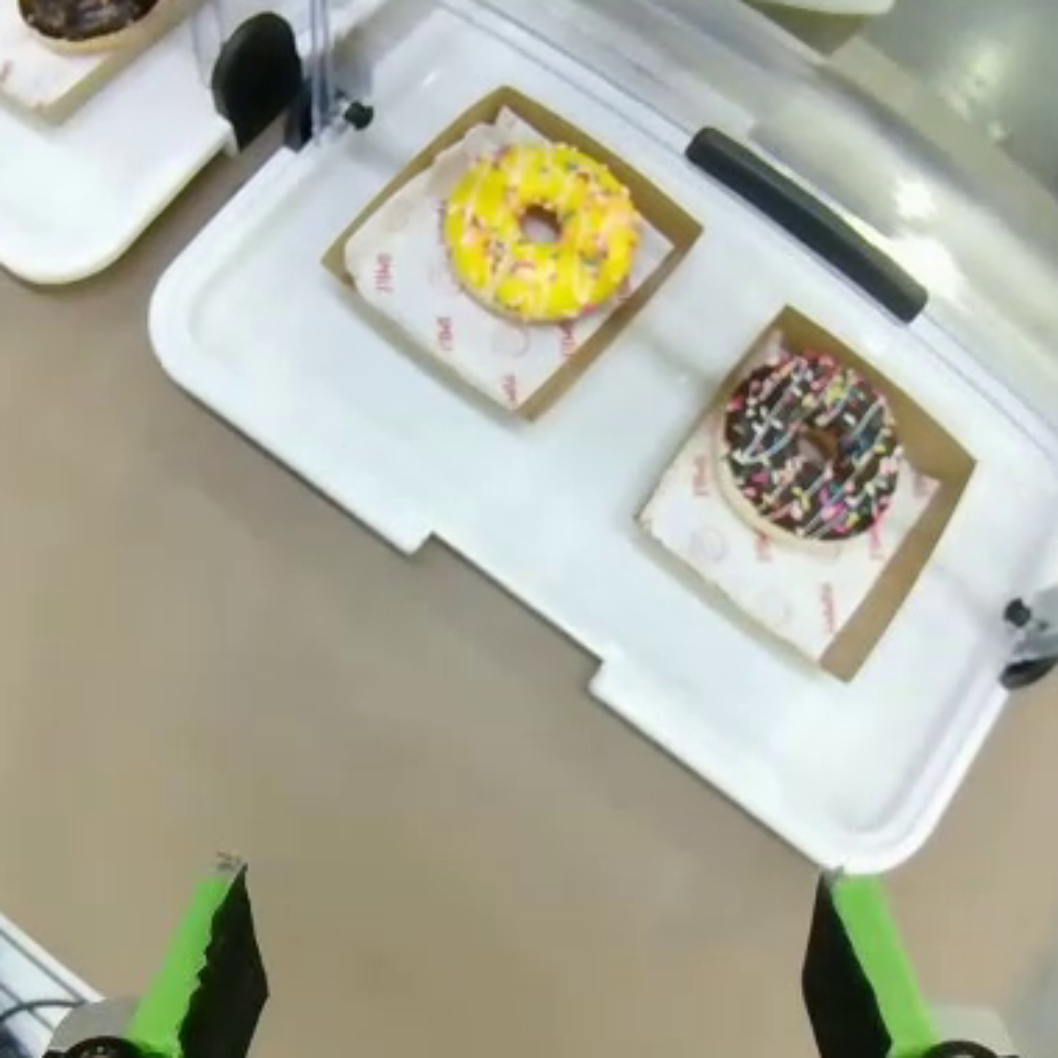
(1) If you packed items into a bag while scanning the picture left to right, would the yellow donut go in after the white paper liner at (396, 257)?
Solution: yes
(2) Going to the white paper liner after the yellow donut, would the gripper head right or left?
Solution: left
